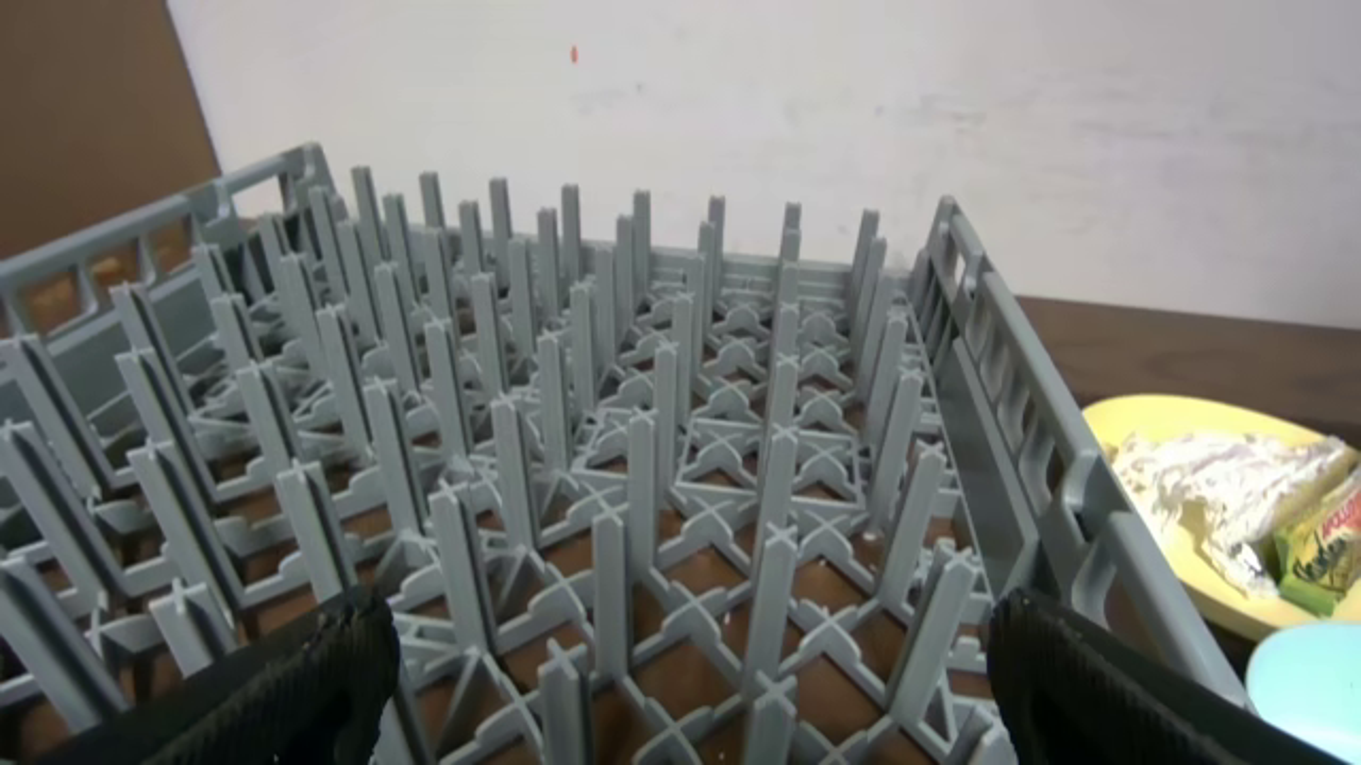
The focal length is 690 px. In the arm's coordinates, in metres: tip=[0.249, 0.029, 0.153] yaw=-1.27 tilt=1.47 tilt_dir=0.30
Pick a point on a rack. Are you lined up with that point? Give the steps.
Rack: pixel (636, 426)
Going straight down, the gripper lands: below the picture
Offset right in the picture ≈ -0.014 m
Offset up in the picture ≈ 0.147 m
Picture right, in the arm's axes = (cos(yaw), sin(yaw)) = (cos(-1.27), sin(-1.27)) = (0.296, -0.955)
Picture up, in the arm's axes = (-sin(yaw), cos(yaw)) = (0.955, 0.296)
Move = offset right · picture right + offset up · picture up = -0.014 · (0.296, -0.955) + 0.147 · (0.955, 0.296) = (0.136, 0.057) m
Target = tip + move = (0.249, 0.029) + (0.136, 0.057) = (0.385, 0.086) m
Length of the move = √(0.136² + 0.057²) = 0.147 m
Lined up (within 0.02 m)? 0.147 ≥ 0.02, so no
